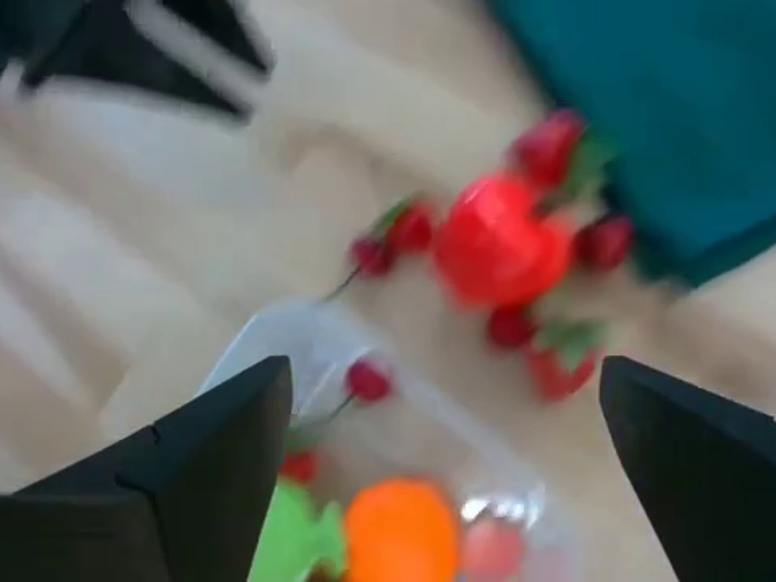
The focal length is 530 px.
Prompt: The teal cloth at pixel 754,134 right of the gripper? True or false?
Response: True

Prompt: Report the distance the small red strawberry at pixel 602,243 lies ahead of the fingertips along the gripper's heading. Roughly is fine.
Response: 13 centimetres

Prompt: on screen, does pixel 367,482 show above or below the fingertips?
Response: Below

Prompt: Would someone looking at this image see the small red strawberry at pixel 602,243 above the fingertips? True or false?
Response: True

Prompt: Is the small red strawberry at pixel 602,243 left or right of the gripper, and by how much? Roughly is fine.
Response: Right by 7 centimetres

